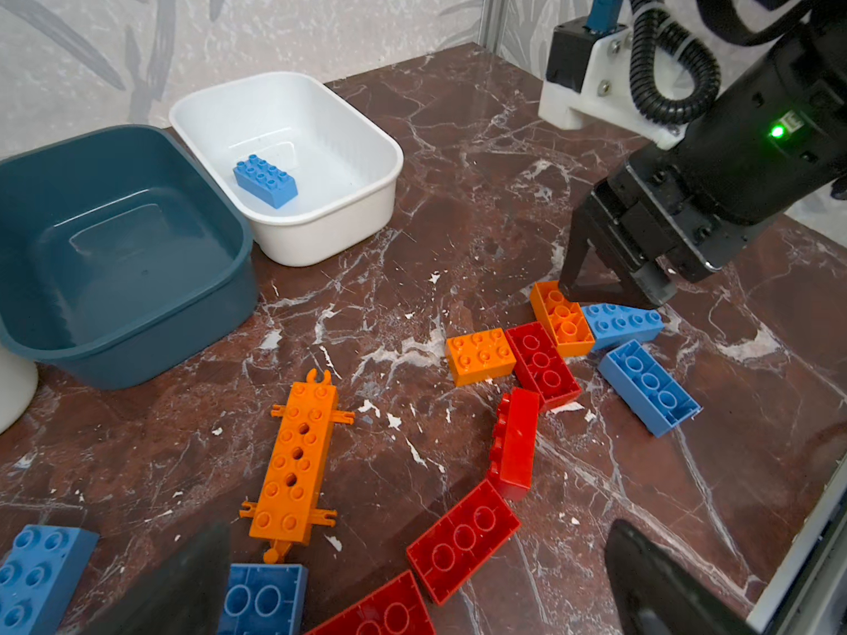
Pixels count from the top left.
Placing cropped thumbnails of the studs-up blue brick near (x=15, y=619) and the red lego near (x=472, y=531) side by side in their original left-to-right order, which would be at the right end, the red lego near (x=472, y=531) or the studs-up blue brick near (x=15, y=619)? the red lego
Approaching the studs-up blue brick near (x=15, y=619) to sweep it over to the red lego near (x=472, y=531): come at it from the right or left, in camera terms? left
